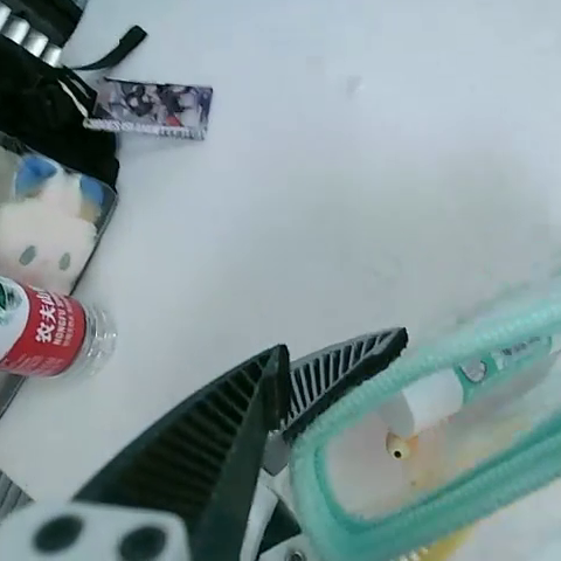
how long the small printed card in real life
93 millimeters.
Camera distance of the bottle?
333 millimeters.
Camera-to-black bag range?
384 millimeters.
